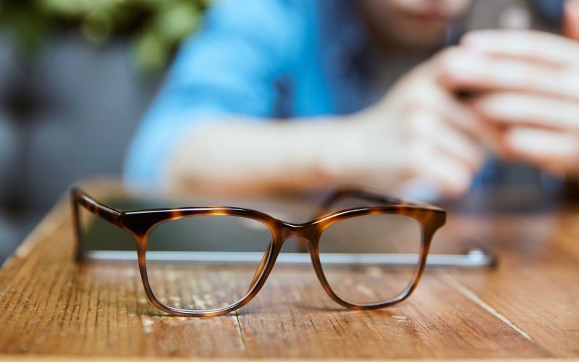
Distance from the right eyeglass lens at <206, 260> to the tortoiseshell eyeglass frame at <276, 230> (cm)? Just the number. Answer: 6.4
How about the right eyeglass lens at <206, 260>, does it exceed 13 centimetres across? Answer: No
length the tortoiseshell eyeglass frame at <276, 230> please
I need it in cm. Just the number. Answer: 14.0
